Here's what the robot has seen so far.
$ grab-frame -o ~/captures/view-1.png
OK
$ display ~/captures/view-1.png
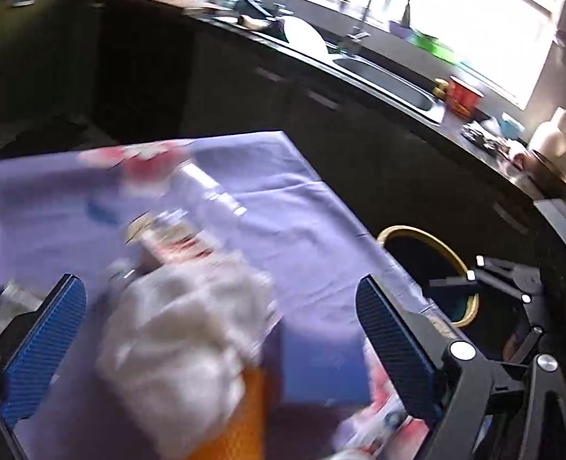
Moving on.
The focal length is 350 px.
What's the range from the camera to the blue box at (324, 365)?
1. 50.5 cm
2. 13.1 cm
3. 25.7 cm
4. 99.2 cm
3.
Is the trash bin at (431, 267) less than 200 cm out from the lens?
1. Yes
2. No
1.
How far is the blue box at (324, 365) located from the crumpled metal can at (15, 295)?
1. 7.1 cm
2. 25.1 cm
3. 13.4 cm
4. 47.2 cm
2.
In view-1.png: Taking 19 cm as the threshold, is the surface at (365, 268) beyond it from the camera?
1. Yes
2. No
1.
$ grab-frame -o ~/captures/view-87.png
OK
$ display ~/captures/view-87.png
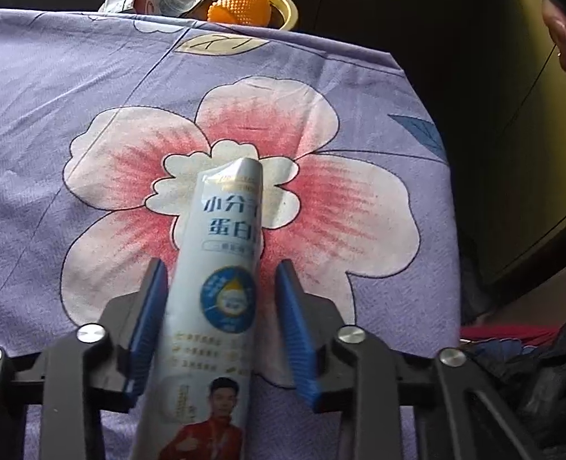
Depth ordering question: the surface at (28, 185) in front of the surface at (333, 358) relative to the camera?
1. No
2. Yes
1.
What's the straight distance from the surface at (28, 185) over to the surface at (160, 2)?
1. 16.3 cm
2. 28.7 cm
2.
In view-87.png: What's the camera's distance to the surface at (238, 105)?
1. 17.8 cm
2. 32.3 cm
1.
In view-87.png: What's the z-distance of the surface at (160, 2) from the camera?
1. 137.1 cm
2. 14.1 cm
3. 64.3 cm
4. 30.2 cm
4.
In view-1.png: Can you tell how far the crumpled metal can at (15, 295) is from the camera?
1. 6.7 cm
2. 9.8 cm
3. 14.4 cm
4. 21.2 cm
4.
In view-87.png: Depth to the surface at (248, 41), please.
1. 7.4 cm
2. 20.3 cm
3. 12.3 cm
2.
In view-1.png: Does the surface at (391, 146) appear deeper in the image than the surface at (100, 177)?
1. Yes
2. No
1.
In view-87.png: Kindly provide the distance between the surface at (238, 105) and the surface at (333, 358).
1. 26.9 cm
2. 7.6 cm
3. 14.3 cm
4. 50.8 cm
3.
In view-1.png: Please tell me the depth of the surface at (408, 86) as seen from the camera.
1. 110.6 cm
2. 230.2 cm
1.
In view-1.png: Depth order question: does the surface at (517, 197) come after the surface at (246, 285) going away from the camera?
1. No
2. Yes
2.
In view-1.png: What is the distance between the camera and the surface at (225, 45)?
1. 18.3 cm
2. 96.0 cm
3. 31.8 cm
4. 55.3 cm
2.
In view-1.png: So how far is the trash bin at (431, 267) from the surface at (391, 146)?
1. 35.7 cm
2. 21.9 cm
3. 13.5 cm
1.
